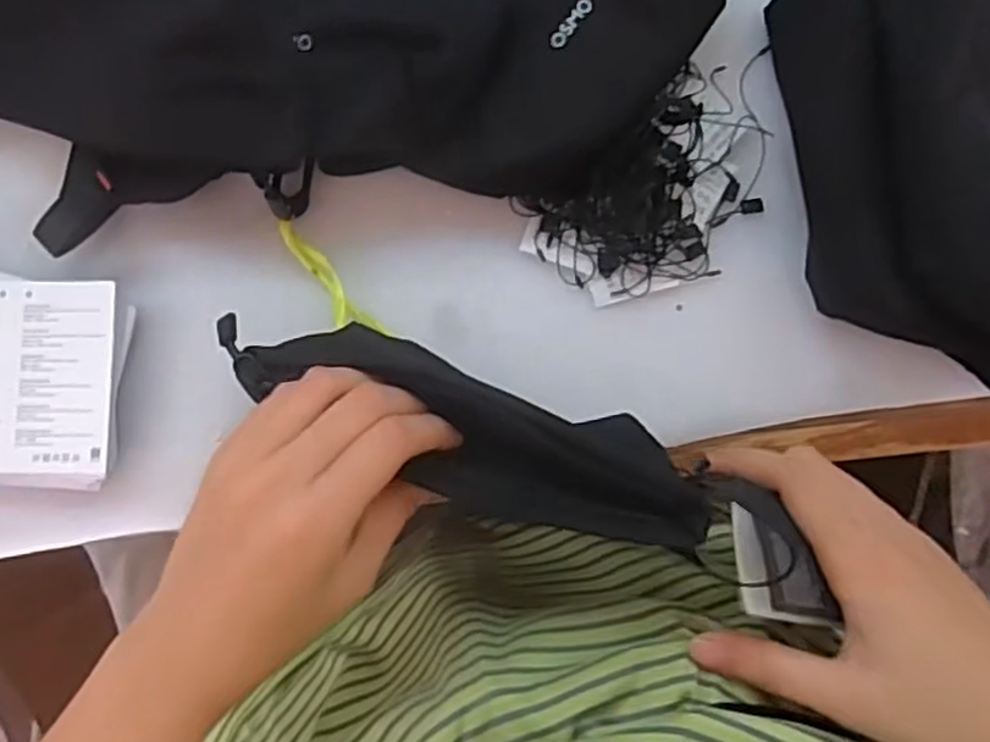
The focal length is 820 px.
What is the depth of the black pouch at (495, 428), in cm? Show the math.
Edges: (218, 342), (714, 508)
Physical span ≈ 21.5 cm
Apparent span = √((714 − 218)² + (508 − 342)²) = 523 px
Depth = focal length × physical span ÷ apparent span = 820 × 21.5 ÷ 523 = 33.7 cm
